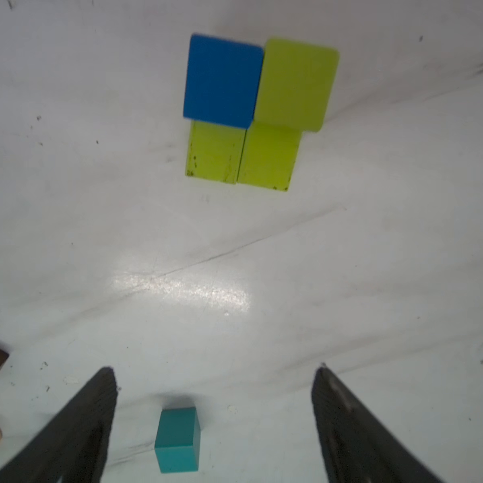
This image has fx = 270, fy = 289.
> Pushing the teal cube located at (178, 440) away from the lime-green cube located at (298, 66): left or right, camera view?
left
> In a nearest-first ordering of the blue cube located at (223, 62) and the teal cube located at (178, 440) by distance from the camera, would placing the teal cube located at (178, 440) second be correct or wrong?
correct
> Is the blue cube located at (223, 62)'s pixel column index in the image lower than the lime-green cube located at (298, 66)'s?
yes
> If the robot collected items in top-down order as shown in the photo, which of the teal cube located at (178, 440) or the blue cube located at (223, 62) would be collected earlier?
the blue cube
